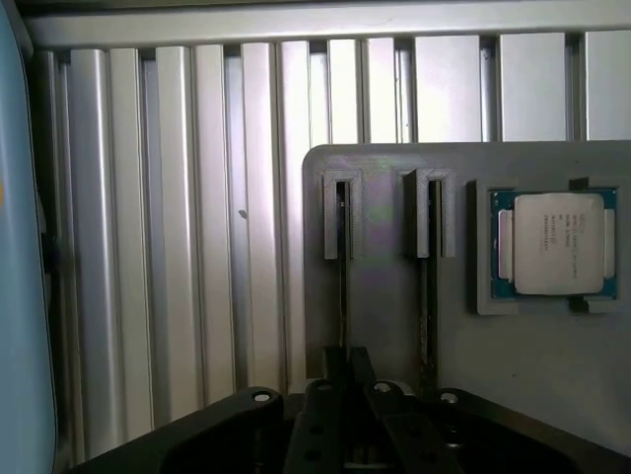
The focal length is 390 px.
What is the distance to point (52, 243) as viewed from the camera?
175mm

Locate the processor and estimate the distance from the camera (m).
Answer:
[557, 244], 0.159 m

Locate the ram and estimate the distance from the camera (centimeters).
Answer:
[342, 266], 16.3 centimeters

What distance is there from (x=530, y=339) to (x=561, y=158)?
0.082m

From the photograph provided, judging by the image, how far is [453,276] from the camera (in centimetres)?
17.4

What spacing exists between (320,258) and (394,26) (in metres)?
0.112

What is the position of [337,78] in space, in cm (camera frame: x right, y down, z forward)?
(1.1, -7.6, 18.0)

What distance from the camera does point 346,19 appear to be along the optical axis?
17.8cm

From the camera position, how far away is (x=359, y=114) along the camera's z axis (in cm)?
18.0

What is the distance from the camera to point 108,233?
18.2 centimetres

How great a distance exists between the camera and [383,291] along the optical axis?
0.174m

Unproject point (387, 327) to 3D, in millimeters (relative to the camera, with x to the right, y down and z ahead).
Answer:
(33, 39, 175)

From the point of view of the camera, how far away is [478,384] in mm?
175

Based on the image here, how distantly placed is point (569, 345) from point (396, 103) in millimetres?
136

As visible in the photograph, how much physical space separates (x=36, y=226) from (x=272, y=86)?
4.53 inches

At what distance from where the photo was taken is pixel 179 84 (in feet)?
0.590
